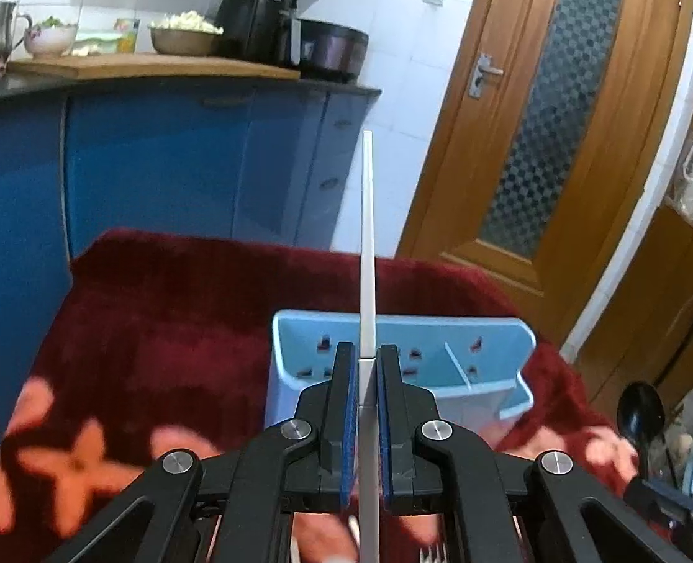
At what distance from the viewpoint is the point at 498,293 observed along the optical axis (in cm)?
53.6

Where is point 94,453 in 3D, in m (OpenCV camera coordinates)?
(-0.184, 0.128, 0.214)

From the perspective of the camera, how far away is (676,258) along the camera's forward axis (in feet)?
2.759

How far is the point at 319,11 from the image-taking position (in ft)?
4.326

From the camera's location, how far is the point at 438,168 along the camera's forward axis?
1438 millimetres

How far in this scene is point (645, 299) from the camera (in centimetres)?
97.5

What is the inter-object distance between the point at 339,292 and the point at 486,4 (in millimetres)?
1322

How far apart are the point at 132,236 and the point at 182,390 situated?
25.7 centimetres

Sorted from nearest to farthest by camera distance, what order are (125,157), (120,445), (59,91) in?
(120,445) → (59,91) → (125,157)

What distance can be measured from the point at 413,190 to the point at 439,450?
152.8cm

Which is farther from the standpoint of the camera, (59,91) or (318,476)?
(59,91)

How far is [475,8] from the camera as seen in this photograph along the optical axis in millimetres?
1107

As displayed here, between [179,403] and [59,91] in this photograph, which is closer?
[179,403]

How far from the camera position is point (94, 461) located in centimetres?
20.4

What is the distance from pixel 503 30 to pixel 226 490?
1.541 meters

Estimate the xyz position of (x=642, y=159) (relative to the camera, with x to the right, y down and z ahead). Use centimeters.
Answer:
(112.4, -44.9, 108.6)

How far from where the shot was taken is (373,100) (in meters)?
1.418
